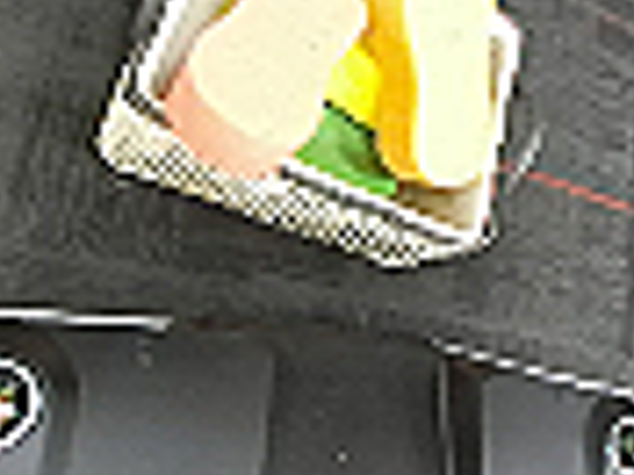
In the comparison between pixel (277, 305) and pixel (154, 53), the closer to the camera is pixel (154, 53).
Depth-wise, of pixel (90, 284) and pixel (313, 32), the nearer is pixel (313, 32).
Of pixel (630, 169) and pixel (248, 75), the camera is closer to pixel (248, 75).
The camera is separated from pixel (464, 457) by 55.0 cm.
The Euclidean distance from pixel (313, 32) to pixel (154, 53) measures 13.7 cm.
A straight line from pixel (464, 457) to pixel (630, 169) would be 70.9 cm long.
